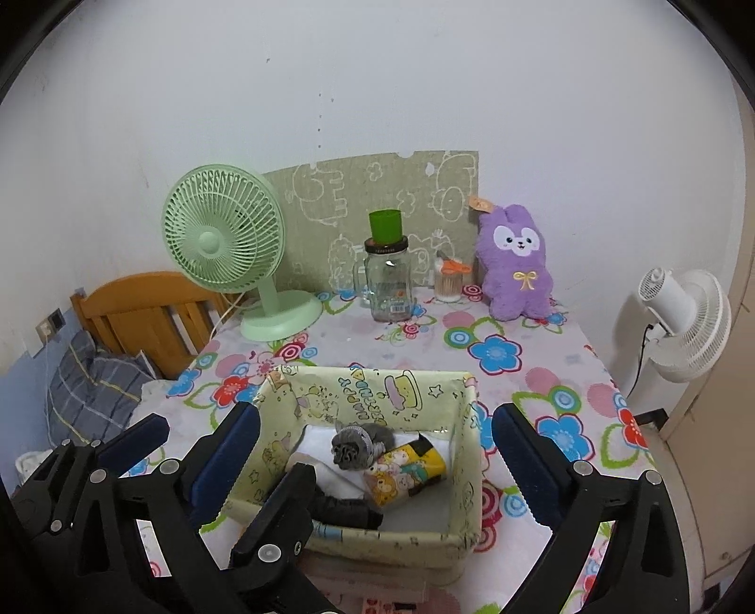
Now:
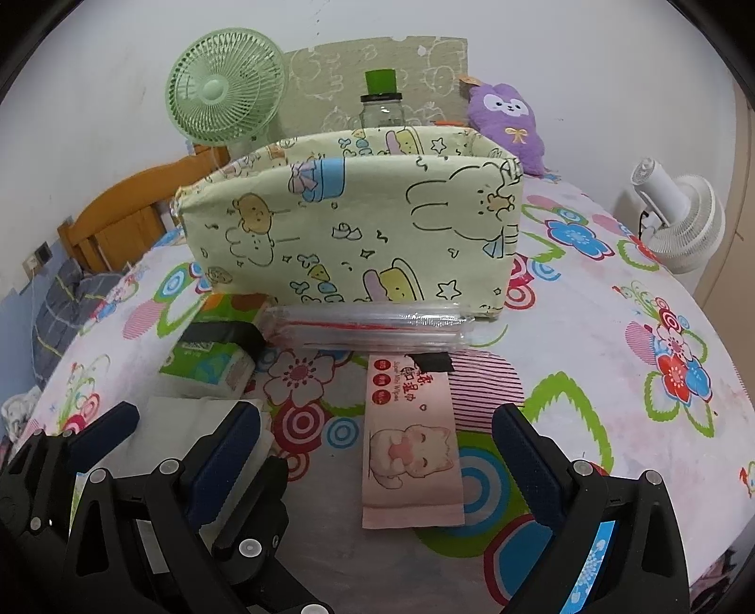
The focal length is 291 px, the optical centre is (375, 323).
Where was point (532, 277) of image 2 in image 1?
[501, 515]
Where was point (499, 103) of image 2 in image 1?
[509, 238]
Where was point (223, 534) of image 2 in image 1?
on the gripper
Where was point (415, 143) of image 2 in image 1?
[413, 389]
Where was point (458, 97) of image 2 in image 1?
[467, 223]
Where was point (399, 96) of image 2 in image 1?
[405, 244]
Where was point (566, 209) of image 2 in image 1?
[563, 388]
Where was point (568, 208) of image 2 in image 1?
[566, 384]
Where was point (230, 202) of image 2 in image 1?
hidden
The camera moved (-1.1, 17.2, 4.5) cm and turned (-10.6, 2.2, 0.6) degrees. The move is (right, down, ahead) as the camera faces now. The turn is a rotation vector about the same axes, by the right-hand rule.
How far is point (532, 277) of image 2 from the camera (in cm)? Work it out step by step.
In image 1: (501, 515)
Lens distortion: too large to triangulate
Depth by eye ≈ 19.9 cm
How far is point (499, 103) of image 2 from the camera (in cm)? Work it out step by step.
In image 1: (509, 238)
Lens distortion: too large to triangulate
Depth by eye ≈ 38.5 cm
